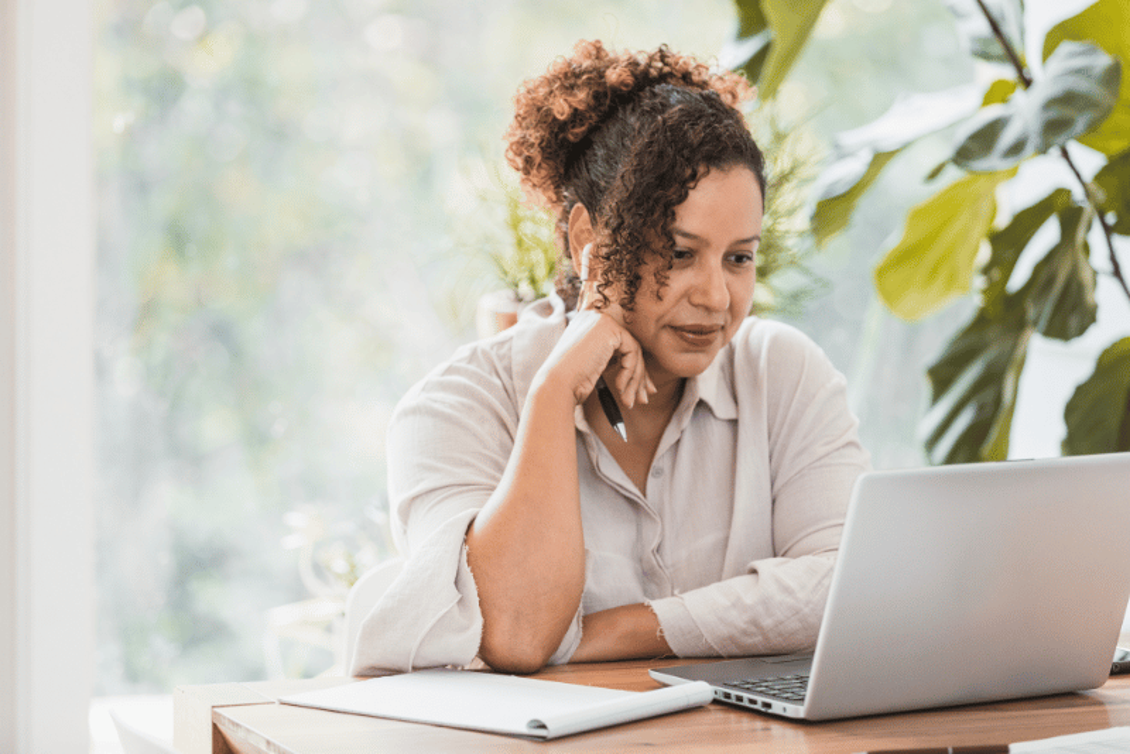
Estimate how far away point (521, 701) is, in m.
1.923
